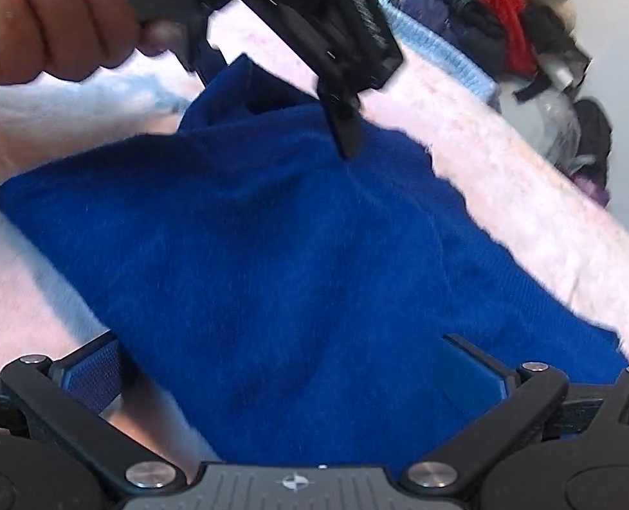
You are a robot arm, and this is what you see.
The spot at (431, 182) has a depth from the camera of thirty-two centimetres.
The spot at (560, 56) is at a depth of one hundred sixty-one centimetres.
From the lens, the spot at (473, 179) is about forty-two centimetres away.
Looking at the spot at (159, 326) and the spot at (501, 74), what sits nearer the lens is the spot at (159, 326).
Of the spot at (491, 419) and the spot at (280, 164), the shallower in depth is the spot at (491, 419).
